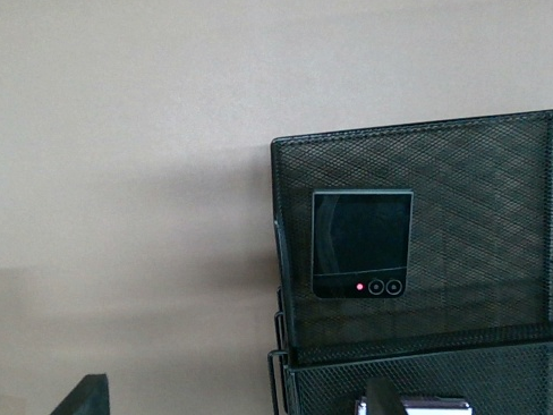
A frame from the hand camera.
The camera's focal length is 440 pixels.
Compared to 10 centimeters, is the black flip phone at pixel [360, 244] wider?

No

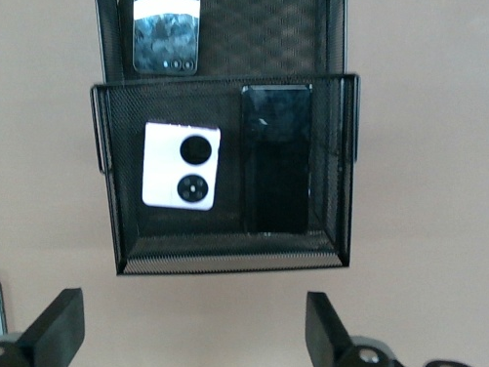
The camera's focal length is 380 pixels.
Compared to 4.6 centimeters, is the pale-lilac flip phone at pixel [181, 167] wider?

Yes

